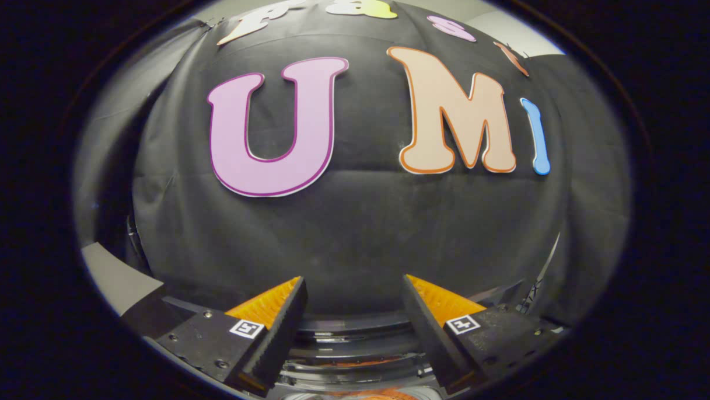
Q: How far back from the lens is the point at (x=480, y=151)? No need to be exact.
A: Looks like 0.31 m.
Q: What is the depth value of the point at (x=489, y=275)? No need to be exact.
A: I'd estimate 0.36 m.
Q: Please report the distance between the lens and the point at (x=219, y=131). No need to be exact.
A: Maybe 0.27 m.
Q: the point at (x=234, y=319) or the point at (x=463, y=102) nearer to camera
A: The point at (x=234, y=319).
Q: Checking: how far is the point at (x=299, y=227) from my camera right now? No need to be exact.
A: The depth is 0.31 m.
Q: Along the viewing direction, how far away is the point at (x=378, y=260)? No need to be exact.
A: The camera is 0.33 m from the point at (x=378, y=260).
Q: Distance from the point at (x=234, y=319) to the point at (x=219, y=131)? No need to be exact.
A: Just about 0.36 m.
